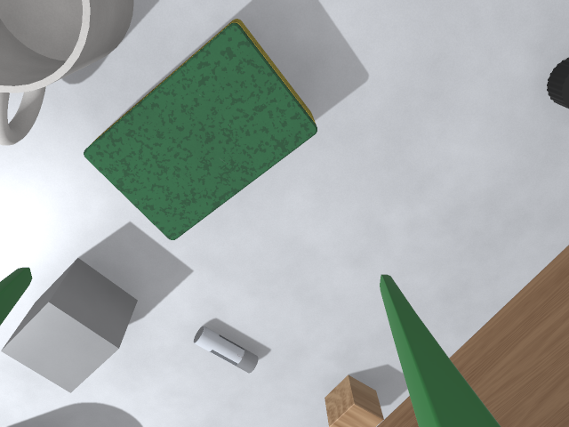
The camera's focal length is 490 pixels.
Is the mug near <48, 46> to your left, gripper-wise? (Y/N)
Y
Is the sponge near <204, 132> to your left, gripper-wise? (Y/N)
Y
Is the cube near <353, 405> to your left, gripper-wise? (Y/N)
N
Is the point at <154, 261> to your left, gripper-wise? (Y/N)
Y
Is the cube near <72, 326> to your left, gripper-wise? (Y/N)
Y
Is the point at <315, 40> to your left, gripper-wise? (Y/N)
N
